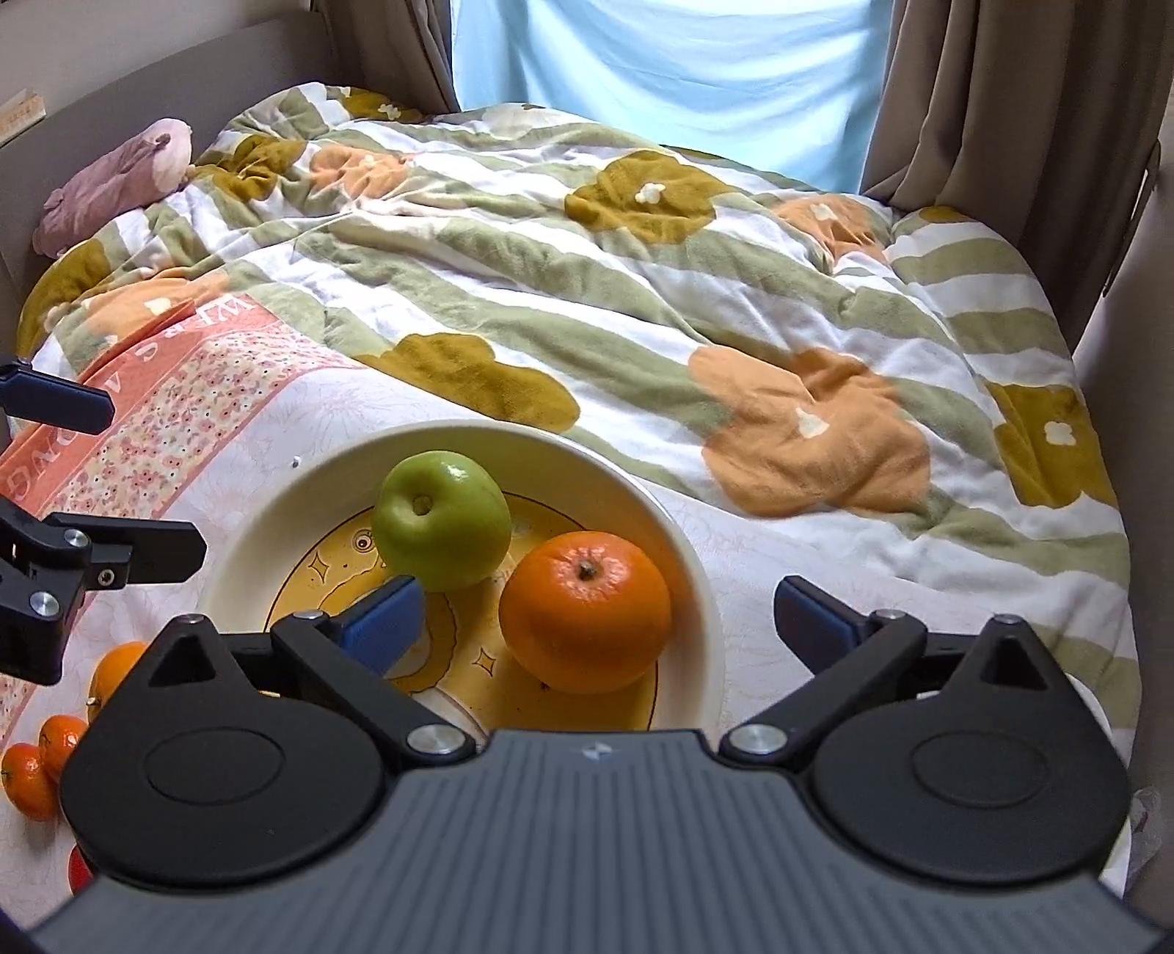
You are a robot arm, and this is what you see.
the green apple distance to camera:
18.3 cm
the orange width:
5.6 cm
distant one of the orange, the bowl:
the bowl
